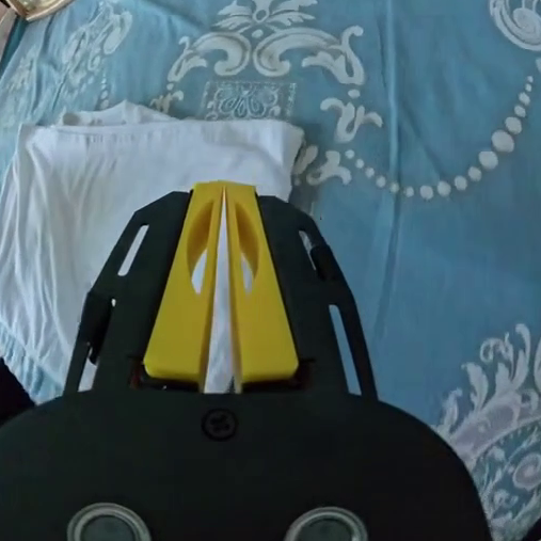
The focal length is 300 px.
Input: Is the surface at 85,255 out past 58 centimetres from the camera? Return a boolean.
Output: false
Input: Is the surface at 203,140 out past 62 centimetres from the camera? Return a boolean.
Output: false
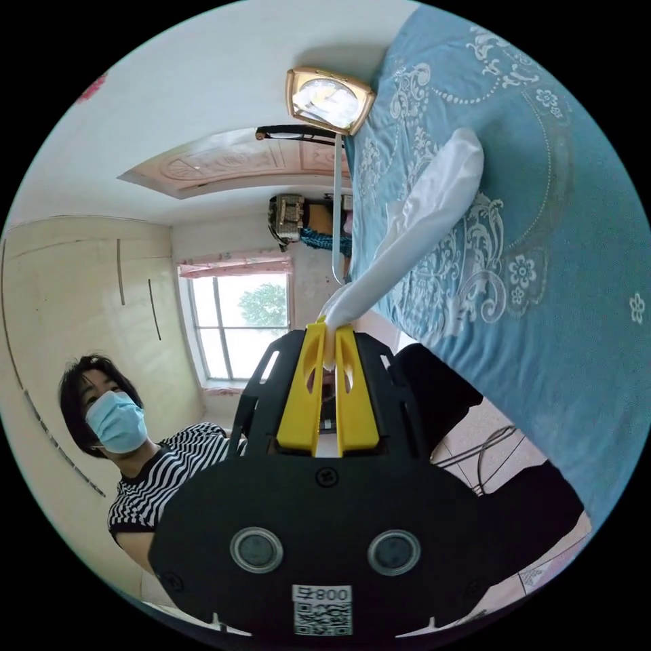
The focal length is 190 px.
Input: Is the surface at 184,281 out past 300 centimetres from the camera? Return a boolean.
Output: true
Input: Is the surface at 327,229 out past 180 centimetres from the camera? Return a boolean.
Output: true
